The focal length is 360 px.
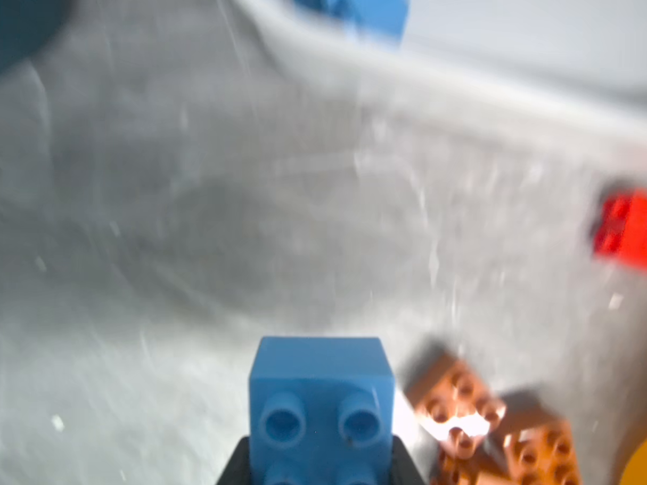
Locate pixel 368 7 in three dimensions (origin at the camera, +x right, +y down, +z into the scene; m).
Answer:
(0.017, -0.081, 0.134)

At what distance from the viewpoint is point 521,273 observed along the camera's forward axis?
18.1cm

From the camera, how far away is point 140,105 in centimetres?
17.9

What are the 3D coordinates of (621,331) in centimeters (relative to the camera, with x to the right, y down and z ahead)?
(15.4, 4.3, 18.2)

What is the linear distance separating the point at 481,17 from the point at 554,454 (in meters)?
0.197

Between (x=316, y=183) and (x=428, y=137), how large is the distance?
0.061 m

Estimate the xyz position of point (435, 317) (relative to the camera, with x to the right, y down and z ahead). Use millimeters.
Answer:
(57, 36, 179)

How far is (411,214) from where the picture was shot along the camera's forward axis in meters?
0.180

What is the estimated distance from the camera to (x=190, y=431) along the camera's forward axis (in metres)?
0.176

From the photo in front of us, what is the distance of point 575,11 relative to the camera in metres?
0.181

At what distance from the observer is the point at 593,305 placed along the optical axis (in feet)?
0.595

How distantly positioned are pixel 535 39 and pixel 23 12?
23.3 centimetres

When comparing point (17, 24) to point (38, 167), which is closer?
point (17, 24)

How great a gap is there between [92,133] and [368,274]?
15.1 cm

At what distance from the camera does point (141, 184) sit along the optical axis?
0.584ft

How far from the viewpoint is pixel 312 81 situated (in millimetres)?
174

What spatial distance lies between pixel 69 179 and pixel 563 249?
250mm

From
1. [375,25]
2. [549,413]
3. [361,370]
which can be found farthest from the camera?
[549,413]

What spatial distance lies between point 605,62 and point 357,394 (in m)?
0.208

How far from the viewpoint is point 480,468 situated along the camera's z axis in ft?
0.505

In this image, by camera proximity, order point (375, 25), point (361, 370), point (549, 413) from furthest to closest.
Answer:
point (549, 413), point (375, 25), point (361, 370)

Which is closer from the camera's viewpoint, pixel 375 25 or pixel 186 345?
pixel 375 25

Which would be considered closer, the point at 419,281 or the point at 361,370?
the point at 361,370
